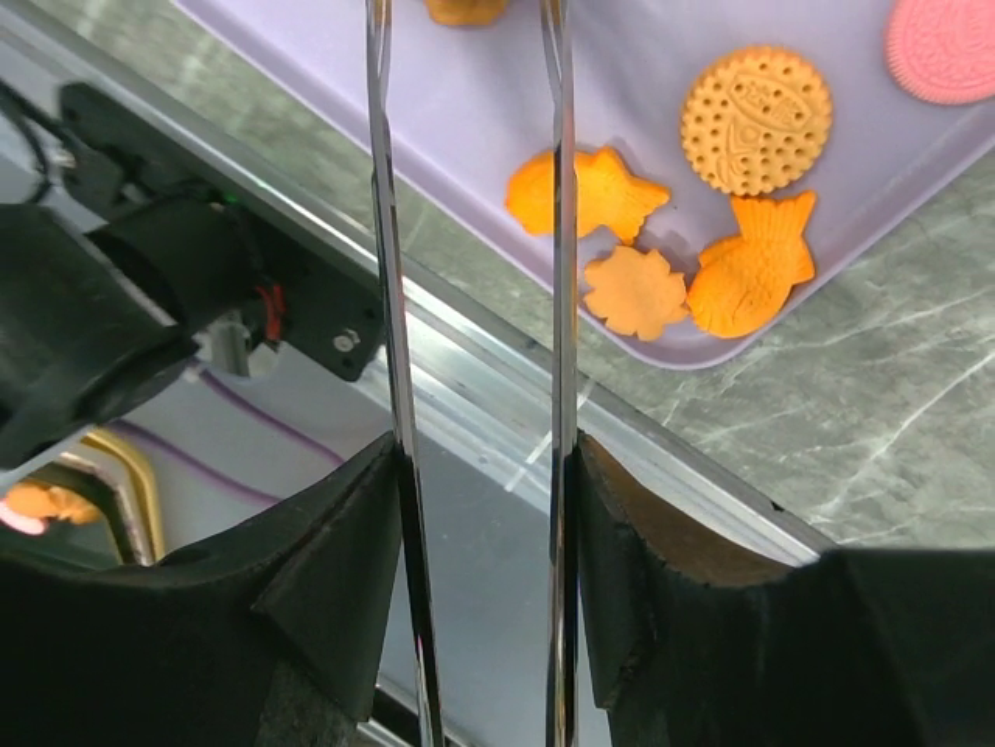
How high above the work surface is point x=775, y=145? 16 millimetres
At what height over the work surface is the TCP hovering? 141 millimetres
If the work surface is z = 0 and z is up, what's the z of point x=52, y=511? 43 millimetres
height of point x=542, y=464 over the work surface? 0 millimetres
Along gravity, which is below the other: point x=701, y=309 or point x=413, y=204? point x=413, y=204
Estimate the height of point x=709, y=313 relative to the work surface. 21 millimetres
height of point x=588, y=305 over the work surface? 16 millimetres
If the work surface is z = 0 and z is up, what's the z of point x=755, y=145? 16 millimetres
